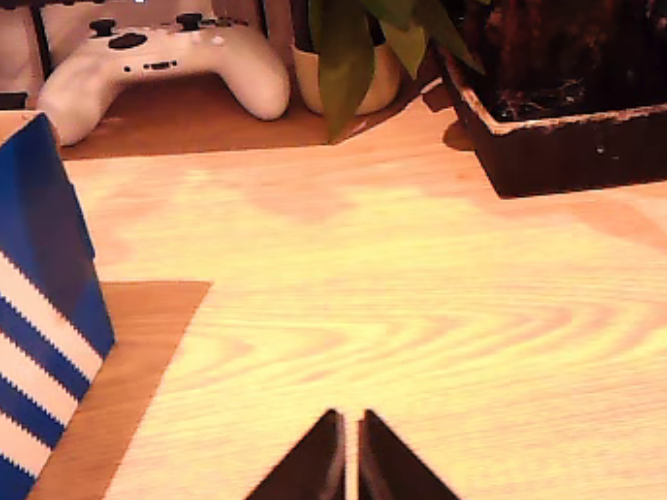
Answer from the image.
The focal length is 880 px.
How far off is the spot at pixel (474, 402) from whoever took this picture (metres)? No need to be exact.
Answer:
0.33 m
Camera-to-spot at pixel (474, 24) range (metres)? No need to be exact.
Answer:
0.48 m
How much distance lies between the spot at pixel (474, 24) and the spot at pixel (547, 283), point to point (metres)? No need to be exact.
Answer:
0.17 m
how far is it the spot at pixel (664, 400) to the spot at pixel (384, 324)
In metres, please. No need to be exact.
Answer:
0.11 m
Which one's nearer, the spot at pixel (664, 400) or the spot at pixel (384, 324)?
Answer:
The spot at pixel (664, 400)
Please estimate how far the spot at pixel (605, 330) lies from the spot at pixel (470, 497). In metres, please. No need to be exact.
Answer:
0.10 m
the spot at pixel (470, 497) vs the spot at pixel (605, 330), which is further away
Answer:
The spot at pixel (605, 330)
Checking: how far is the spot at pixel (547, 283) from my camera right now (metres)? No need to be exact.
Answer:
0.39 m
